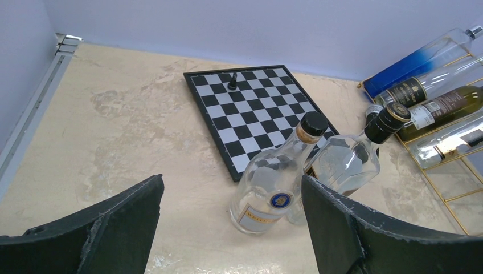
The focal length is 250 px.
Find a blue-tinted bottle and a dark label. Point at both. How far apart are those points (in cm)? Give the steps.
Blue-tinted bottle: pixel (448, 48), depth ≈ 68.6 cm
Dark label: pixel (406, 92), depth ≈ 67.1 cm
Gap in the image plane ≈ 18.2 cm
Depth gap = 68.6 - 67.1 = 1.5 cm
Total distance = √(gap in the image plane² + depth gap²) = √(18.2² + 1.5²) = 18.3 cm
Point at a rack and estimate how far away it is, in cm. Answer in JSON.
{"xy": [433, 185], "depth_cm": 61.6}
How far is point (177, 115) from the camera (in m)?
0.548
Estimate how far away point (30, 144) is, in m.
0.424
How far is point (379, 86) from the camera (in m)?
0.752
